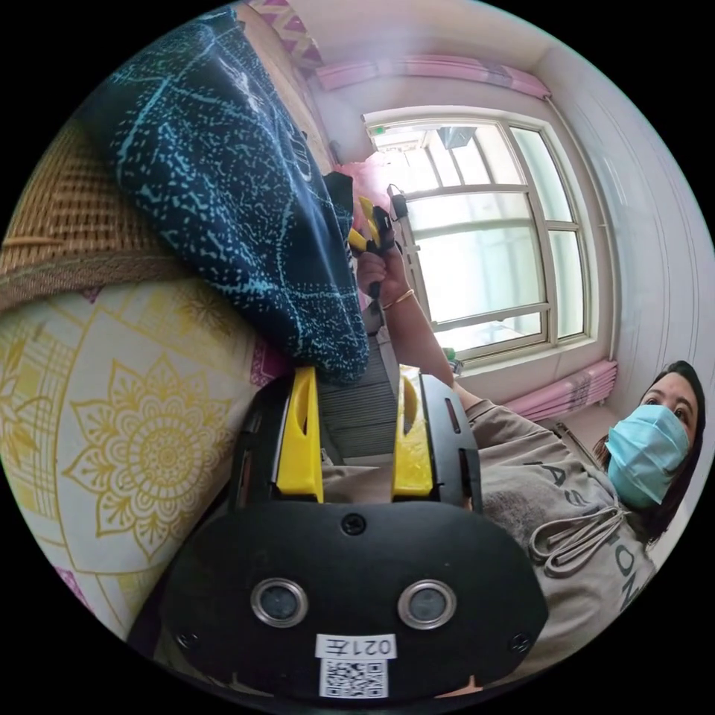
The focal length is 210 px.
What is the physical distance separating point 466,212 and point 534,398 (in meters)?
1.54

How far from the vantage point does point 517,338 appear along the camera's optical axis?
4.871 ft

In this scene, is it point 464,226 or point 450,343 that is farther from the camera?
point 450,343

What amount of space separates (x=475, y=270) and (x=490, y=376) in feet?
2.71

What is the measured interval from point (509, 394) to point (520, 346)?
0.44 metres

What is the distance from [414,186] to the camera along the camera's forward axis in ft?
3.87

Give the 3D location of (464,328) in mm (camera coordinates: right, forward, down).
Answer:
(827, 1544, -279)

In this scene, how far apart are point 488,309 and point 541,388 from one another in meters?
0.85

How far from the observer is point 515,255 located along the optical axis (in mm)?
1256

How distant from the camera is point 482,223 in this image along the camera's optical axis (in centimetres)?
119.9

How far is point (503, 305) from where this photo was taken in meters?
1.43

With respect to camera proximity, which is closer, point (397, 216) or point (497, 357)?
point (397, 216)

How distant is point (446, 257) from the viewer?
136.0cm

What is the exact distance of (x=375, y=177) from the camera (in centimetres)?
77.4

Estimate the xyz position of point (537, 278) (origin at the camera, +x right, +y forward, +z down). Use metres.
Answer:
(1.473, 1.292, -0.706)

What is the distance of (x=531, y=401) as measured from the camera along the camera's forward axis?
1.35m

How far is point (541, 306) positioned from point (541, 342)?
0.34m

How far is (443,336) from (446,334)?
0.098 ft

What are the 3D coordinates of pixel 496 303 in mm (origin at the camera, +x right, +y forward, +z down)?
(1086, 1435, -481)

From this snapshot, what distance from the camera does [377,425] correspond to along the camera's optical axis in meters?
1.50
